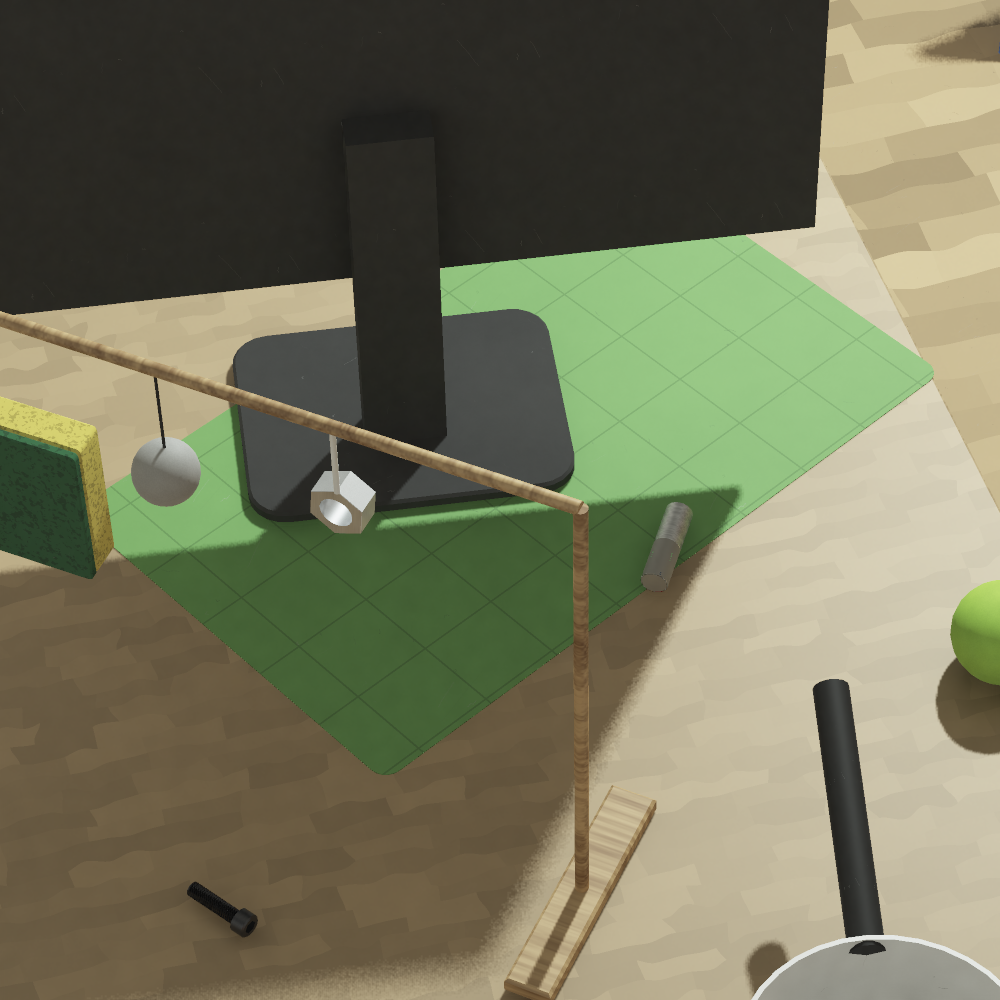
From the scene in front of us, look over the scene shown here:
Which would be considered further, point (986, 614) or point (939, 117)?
point (939, 117)

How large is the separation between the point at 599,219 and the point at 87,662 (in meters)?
0.44

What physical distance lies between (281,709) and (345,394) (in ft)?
0.88

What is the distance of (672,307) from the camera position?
8.219 feet

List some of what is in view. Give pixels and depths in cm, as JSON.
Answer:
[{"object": "ball", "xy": [165, 472], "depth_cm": 202.3}, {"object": "monitor", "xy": [391, 189], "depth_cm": 224.1}]

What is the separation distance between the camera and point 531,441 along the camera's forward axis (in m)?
2.41

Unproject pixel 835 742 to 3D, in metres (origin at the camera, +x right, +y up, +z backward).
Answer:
(0.196, -0.142, -2.095)

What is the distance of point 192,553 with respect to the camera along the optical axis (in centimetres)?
236.0

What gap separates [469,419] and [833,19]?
152.4cm

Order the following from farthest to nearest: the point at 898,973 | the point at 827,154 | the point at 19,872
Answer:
the point at 827,154 → the point at 19,872 → the point at 898,973

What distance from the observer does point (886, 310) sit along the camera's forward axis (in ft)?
8.20

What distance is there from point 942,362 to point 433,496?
1208 millimetres

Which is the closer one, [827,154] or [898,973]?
[898,973]

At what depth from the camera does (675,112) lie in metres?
2.26

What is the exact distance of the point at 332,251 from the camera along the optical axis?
2309 millimetres

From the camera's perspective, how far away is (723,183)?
7.587 ft

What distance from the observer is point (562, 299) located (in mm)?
2513

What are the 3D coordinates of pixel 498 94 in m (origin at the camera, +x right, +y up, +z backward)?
(-0.001, 0.253, -2.230)
